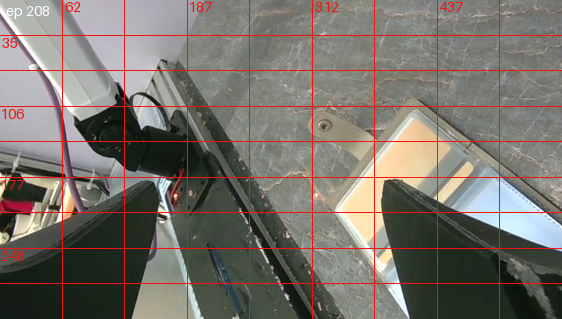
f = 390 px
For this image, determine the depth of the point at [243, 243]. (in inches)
15.7

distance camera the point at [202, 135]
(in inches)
21.0

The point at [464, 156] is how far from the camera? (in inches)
9.1

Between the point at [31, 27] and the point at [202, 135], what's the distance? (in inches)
9.2

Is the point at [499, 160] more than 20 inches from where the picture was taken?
no

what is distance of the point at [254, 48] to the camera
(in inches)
19.1

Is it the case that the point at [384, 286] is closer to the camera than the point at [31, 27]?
yes

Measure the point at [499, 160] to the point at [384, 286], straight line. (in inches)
4.3

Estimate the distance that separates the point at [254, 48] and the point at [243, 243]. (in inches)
9.5

